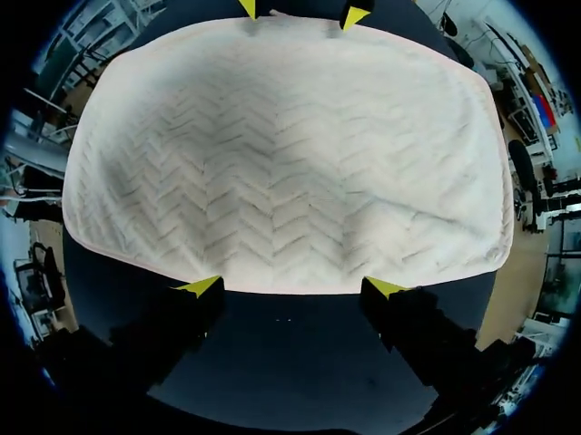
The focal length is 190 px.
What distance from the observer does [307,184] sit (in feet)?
0.460

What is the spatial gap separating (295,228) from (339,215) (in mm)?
34

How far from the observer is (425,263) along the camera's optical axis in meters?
0.133

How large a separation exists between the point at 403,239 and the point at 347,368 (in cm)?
12.9

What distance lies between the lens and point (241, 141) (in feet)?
0.472

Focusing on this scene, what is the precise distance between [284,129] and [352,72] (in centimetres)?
10.7

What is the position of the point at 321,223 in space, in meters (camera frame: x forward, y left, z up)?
(0.137, -0.019, -0.006)

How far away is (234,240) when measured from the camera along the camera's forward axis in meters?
0.136

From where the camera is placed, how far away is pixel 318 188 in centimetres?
14.0

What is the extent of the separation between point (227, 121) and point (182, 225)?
96mm

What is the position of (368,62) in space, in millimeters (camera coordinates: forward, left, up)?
(155, -84, 175)

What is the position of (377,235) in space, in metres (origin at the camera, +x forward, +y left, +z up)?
(0.136, -0.063, -0.015)

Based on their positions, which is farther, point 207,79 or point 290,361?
point 207,79

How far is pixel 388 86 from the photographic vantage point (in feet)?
0.500

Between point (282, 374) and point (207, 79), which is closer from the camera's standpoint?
point (282, 374)

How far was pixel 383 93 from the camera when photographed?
0.497 ft

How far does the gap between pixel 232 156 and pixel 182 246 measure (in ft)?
0.273

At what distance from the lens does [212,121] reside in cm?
14.6

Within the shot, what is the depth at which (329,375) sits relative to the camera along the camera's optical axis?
0.130m

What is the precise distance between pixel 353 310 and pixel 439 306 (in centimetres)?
10.1
